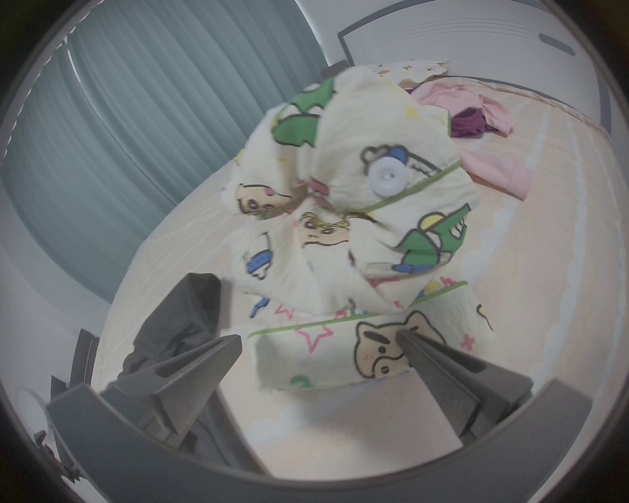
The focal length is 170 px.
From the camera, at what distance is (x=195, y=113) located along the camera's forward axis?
84.0 centimetres

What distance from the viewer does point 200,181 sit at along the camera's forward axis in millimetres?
1154

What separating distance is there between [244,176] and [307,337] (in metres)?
0.128

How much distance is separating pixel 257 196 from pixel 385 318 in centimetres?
12.3

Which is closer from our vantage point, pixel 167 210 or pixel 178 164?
pixel 178 164

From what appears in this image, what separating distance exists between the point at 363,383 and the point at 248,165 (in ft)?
0.528

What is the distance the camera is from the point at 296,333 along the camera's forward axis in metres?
0.110

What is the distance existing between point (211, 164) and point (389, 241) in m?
1.499

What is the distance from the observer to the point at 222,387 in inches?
3.98

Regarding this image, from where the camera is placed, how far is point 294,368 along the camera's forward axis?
0.095m

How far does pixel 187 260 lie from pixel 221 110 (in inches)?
51.63

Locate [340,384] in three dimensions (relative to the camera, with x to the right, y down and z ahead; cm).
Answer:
(1.5, 7.4, 8.0)

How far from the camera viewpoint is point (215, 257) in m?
0.221

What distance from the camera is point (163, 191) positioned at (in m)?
1.039

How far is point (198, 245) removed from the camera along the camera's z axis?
0.279 metres

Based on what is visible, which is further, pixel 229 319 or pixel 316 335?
pixel 229 319

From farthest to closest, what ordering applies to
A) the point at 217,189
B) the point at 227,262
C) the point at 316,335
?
the point at 217,189 → the point at 227,262 → the point at 316,335

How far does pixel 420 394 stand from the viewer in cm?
6.0

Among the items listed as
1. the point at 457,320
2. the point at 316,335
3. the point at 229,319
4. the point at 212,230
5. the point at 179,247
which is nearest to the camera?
the point at 457,320

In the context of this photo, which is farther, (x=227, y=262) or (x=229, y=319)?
(x=227, y=262)

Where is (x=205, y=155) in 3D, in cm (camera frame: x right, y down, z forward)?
(-82.8, -73.8, 105.6)

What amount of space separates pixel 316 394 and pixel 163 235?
0.767 metres

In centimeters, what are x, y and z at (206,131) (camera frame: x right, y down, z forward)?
(-79.5, -88.7, 95.5)
